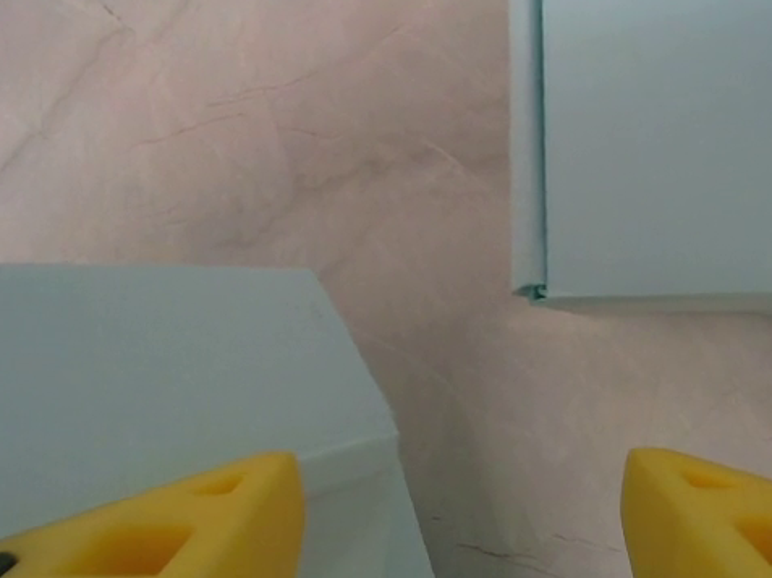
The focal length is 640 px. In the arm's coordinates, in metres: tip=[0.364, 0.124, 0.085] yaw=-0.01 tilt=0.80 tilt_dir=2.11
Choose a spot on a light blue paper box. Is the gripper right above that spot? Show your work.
Light blue paper box: at (742, 29)
Where the gripper would land: (599, 436)
Gap right in the picture ≈ 0.043 m
Gap up in the picture ≈ 0.074 m
Picture right, in the arm's axes = (cos(yaw), sin(yaw)) = (cos(-0.01), sin(-0.01)) = (1.000, -0.010)
Picture up, in the arm's axes = (-sin(yaw), cos(yaw)) = (0.010, 1.000)
Move = gap right × picture right + gap up × picture up = 0.043 × (1.000, -0.010) + 0.074 × (0.010, 1.000) = (0.044, 0.074) m
Goal = tip + move = (0.364, 0.124) + (0.044, 0.074) = (0.408, 0.198) m
Length of the move = √(0.044² + 0.074²) = 0.086 m
Lined up (within 0.02 m)? 0.086 ≥ 0.02, so no
